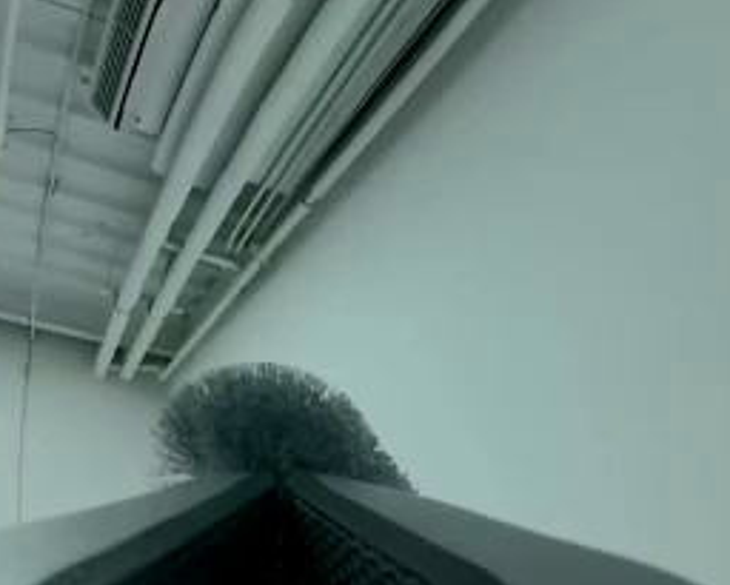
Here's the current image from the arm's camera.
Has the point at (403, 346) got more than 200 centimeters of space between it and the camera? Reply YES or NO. NO
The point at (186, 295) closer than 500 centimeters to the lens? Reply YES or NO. YES
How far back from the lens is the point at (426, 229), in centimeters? 107.4 centimeters
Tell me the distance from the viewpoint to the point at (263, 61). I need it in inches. 43.6 inches
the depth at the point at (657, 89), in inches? 25.5 inches
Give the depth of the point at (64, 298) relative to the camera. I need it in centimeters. 231.6 centimeters
